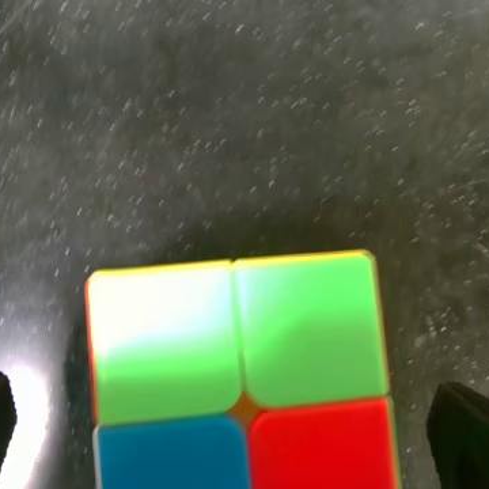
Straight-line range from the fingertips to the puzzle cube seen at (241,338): 2.8 cm.
